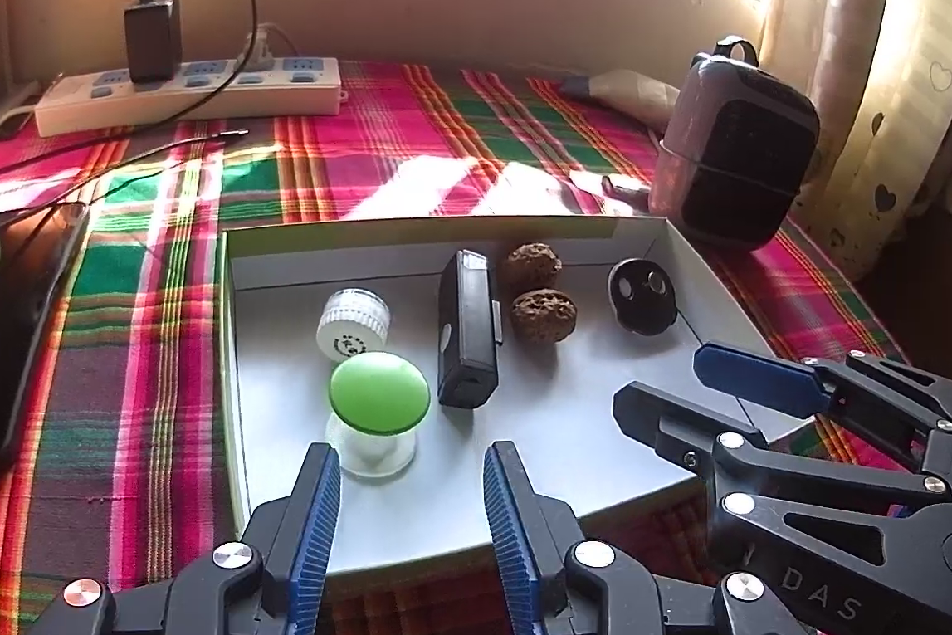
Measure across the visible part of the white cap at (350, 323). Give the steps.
Actual size ≈ 3.0 cm
Opposite edges: (316, 334), (389, 311)
Size in the image = sqrt((389 - 316)^2 + (334 - 311)^2) = 77 px
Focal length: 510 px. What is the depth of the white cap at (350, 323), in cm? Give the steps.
Depth = focal length * actual size / size in the image = 510 * 3.0 / 77 = 19.9 cm
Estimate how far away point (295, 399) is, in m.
0.193
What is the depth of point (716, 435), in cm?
12.4
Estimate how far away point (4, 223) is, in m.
0.205
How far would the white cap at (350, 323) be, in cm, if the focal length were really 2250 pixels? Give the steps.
Depth = focal length * actual size / size in the image = 2250 * 3.0 / 77 = 87.7 cm
